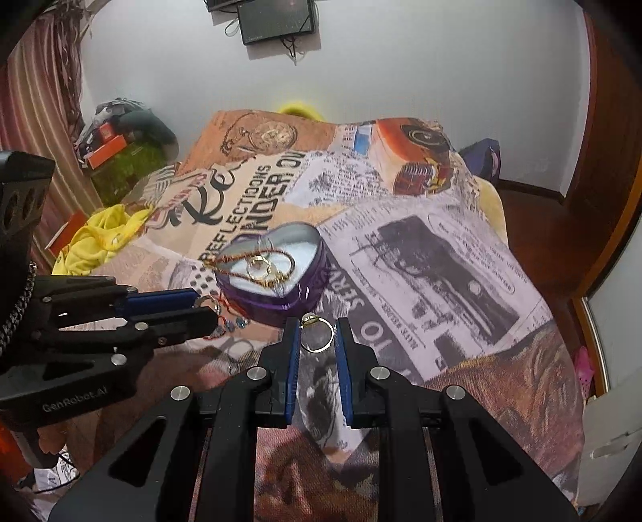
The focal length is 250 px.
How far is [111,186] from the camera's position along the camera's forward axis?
1.198 meters

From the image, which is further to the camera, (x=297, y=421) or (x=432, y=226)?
(x=432, y=226)

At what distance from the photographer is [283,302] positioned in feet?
0.553

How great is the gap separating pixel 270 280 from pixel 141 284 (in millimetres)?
149

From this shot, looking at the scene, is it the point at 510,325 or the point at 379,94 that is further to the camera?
the point at 379,94

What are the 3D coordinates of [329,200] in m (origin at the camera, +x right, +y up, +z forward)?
(0.023, 0.090, 0.333)

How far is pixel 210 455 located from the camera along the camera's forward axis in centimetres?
4.3

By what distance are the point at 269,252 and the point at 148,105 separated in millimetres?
1885

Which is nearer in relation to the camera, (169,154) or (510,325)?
(510,325)

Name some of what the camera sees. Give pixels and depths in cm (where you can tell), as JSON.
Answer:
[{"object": "gold ring", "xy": [317, 334]}, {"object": "printed blanket", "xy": [441, 257], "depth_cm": 21.7}, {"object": "silver ring", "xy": [210, 304]}, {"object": "purple heart tin", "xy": [307, 291], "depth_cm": 18.3}]

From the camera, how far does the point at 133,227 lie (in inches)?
19.78

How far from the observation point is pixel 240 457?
0.148 feet

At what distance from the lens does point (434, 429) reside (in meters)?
0.059

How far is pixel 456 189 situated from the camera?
0.346 m

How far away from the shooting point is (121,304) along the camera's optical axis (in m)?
0.115

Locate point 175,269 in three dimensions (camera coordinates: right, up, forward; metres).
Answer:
(-0.159, -0.004, 0.255)

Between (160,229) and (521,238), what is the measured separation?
1584 mm

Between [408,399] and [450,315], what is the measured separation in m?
0.127
